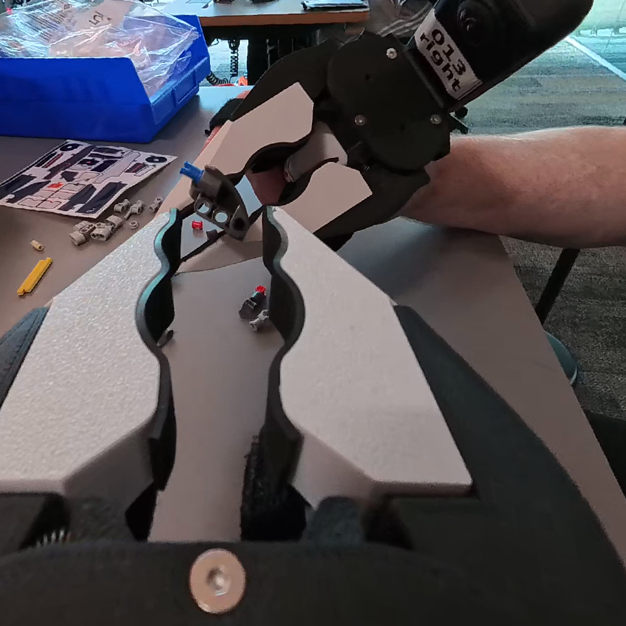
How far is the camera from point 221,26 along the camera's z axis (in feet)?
4.94

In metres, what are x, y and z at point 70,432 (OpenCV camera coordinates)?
(-0.037, 0.018, 0.065)

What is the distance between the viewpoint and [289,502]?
228 mm

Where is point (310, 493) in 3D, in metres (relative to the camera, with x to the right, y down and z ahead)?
(-0.002, 0.027, 0.077)

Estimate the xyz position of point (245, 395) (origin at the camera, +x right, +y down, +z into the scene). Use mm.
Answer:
(-44, 45, 268)

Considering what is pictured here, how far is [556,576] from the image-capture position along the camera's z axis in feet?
0.21

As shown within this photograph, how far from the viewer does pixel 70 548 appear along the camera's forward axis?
0.05 metres

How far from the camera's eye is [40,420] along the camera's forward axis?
0.215 ft

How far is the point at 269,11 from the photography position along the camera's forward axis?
147.8cm

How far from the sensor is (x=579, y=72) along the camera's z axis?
9.769 ft

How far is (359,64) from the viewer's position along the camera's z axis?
225 millimetres

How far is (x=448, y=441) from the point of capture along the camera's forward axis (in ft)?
0.25
